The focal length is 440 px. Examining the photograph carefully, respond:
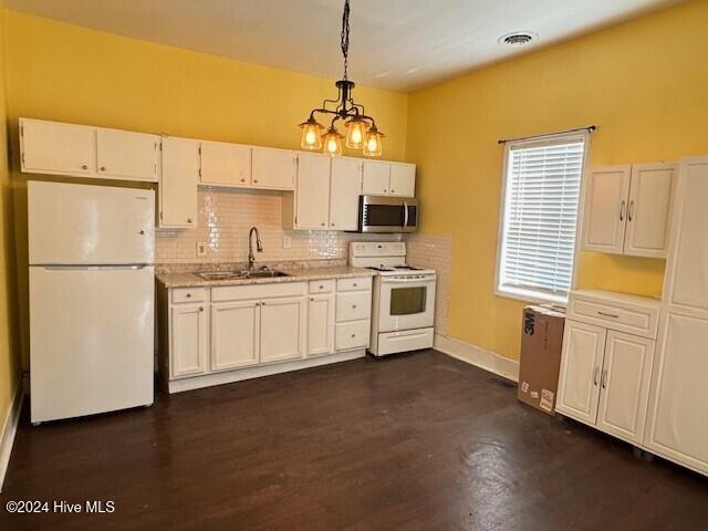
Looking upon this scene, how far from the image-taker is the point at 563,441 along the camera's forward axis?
3.07 meters

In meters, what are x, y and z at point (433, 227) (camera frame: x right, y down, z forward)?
(0.90, -0.44, 5.07)

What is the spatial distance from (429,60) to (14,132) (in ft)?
11.5

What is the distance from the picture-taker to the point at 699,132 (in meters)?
2.89

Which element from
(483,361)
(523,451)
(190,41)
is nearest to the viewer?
(523,451)

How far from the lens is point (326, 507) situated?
2.31 m

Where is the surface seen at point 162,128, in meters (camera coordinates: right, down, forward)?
(-1.70, -1.21, 3.94)

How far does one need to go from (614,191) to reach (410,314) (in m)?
2.33

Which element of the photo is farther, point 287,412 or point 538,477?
point 287,412

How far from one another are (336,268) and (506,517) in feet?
9.91

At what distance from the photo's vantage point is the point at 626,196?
9.96 feet

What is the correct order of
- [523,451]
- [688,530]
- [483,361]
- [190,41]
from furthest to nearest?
1. [483,361]
2. [190,41]
3. [523,451]
4. [688,530]

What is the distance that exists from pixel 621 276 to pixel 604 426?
1.09 metres

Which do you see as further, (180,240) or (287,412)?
(180,240)

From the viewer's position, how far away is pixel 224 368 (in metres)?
3.79

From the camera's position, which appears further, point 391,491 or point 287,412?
point 287,412

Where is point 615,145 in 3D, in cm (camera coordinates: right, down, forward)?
(197, -90, 334)

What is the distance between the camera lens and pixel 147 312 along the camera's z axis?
10.8 feet

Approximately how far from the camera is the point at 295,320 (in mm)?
4125

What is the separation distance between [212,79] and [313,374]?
291 centimetres

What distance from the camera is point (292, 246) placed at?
469cm

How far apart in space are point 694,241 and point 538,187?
1.47 m

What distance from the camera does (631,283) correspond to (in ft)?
10.6
